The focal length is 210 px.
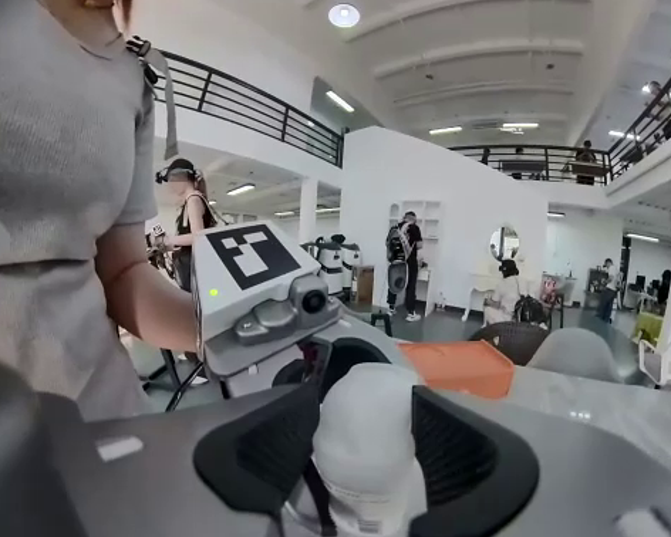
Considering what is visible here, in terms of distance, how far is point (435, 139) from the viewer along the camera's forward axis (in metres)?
6.804

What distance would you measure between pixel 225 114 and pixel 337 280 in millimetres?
3232

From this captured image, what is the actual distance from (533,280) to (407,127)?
6.874 m

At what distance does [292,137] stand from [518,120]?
6700 mm

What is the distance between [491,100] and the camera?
14.240 feet

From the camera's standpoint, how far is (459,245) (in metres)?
3.042

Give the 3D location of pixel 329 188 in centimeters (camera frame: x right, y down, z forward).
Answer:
(-16.6, -178.2, 466.3)

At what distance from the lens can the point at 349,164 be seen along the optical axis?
4.428 metres

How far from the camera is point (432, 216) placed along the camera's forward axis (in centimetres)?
325.3

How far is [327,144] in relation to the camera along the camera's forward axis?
4664mm

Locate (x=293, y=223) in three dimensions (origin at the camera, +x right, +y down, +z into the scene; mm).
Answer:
(-1531, -1620, 7768)

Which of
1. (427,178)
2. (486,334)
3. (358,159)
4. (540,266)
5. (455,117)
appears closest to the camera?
(486,334)

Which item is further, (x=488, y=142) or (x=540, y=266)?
(x=488, y=142)

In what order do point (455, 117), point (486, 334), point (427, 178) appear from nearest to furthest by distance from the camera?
1. point (486, 334)
2. point (427, 178)
3. point (455, 117)

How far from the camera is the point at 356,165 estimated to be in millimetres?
4301

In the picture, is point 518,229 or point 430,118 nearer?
point 518,229

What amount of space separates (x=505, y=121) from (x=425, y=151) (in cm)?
473.1

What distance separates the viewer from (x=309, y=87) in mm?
3819

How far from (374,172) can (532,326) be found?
385.3cm

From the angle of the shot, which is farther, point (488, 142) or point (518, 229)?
point (488, 142)

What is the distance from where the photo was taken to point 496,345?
0.972 m

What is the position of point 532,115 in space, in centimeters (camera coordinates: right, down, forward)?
(567.9, -480.9, 407.4)

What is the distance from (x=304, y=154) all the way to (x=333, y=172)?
78.8 centimetres
